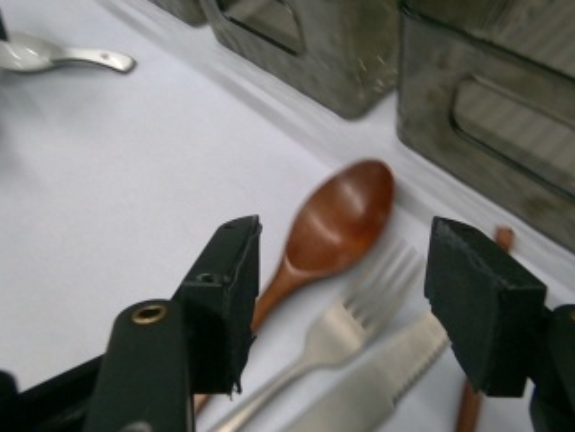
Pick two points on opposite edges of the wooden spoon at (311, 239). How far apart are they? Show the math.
Physical size ≈ 3.3 cm
Edges: (294, 222), (343, 270)
Size in the image = √((343 − 294)² + (270 − 222)²) = 69 px
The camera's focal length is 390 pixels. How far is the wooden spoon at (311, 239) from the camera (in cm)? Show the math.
Distance = focal length × physical size ÷ size in the image = 390 × 3.3 ÷ 69 = 18.7 cm
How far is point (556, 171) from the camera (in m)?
0.187
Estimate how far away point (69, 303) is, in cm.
20.3
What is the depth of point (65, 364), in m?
0.185
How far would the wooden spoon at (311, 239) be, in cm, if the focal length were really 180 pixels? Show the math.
Distance = focal length × physical size ÷ size in the image = 180 × 3.3 ÷ 69 = 8.6 cm
